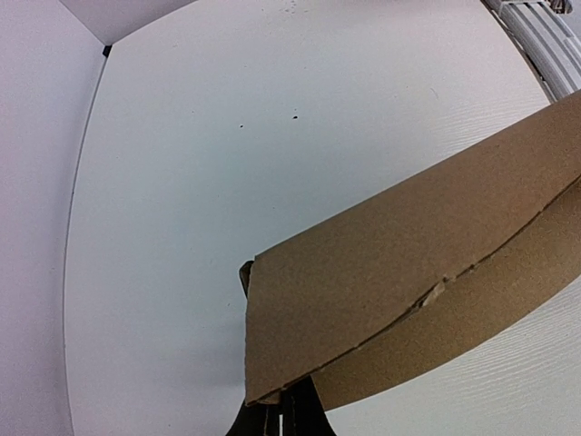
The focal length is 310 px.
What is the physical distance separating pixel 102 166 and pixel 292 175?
324 mm

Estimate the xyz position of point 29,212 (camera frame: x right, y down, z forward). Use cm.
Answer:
(-40.1, -0.1, 37.9)

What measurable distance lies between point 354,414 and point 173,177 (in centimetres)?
33.7

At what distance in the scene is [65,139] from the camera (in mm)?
474

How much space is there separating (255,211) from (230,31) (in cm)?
31.9

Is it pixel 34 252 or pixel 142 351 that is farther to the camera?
pixel 34 252

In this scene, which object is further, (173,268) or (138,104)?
(138,104)

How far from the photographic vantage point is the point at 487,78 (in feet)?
0.944

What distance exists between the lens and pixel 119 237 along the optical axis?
1.249 ft

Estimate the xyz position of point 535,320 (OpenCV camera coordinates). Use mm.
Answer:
(233, 99, 207)

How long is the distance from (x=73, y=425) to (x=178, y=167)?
1.403ft

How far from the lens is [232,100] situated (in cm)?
38.7

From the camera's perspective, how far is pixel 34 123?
0.404m

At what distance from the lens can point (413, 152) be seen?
0.292 m

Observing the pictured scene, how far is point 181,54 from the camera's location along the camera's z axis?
46.2 centimetres

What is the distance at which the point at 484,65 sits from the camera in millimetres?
293

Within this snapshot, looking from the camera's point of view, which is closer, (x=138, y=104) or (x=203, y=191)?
(x=203, y=191)
